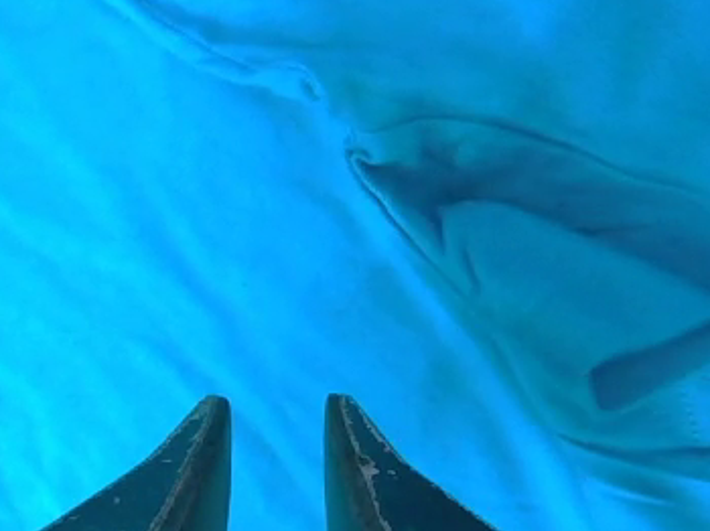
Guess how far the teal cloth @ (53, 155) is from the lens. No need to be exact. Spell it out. two hundred one millimetres
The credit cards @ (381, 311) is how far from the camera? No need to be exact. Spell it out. no credit cards in view
